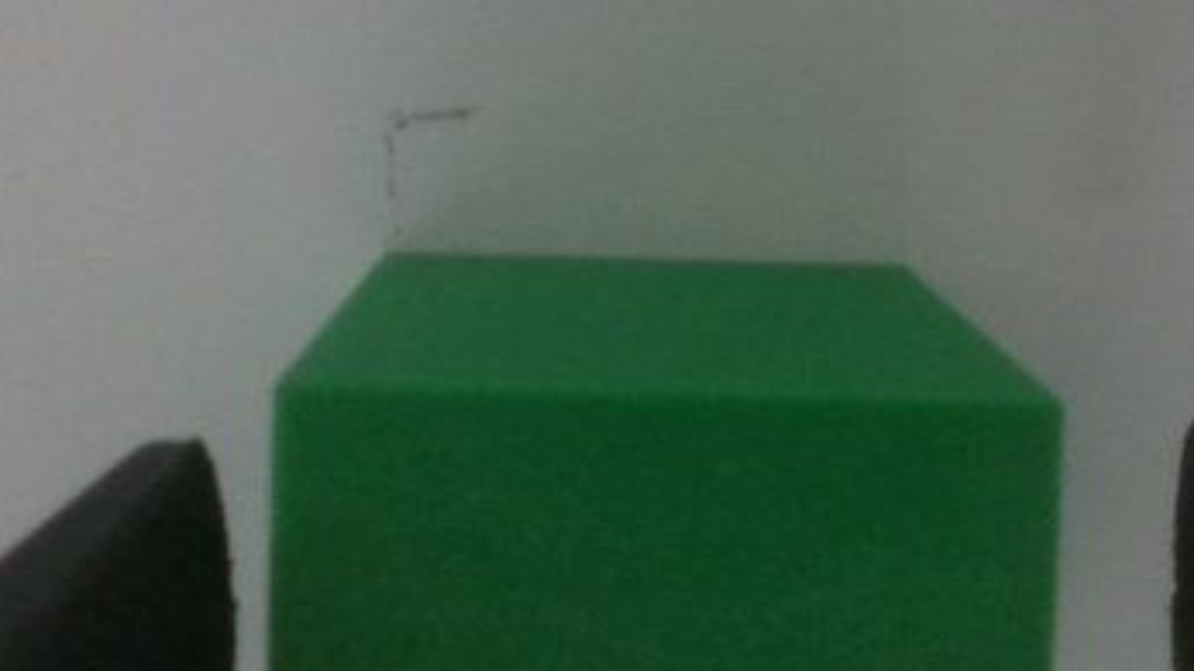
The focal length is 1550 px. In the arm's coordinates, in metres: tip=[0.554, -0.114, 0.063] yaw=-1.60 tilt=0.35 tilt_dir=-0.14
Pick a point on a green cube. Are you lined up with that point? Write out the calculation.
Green cube: at (669, 483)
Where the gripper would land: (729, 533)
Error right in the image ≈ -0.004 m
Error up in the image ≈ 0.006 m
Image right, in the arm's axes = (cos(yaw), sin(yaw)) = (cos(-1.60), sin(-1.60)) = (-0.029, -1.000)
Image up, in the arm's axes = (-sin(yaw), cos(yaw)) = (1.000, -0.029)
Move = error right × image right + error up × image up = -0.004 × (-0.029, -1.000) + 0.006 × (1.000, -0.029) = (0.006, 0.004) m
Goal = tip + move = (0.554, -0.114) + (0.006, 0.004) = (0.560, -0.110) m
Distance to move = √(0.006² + 0.004²) = 0.007 m
Lined up (within 0.02 m)? 0.007 < 0.02, so yes
